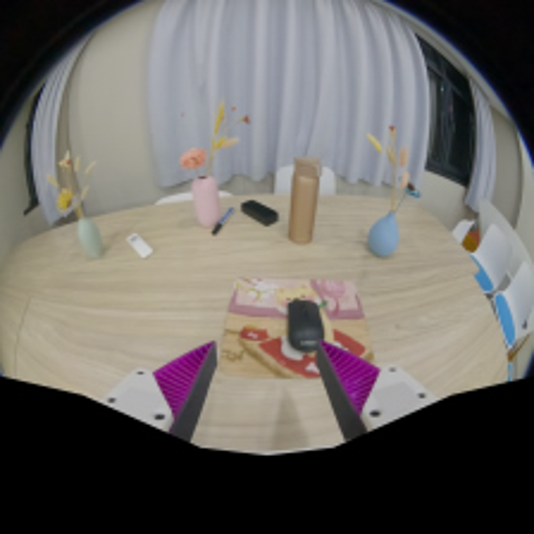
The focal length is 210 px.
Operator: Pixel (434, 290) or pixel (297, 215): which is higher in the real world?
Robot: pixel (297, 215)
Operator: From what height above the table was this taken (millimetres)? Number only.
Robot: 320
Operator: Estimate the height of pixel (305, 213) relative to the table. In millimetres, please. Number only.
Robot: 87
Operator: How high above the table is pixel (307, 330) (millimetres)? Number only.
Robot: 37
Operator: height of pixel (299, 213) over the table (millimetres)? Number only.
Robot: 85
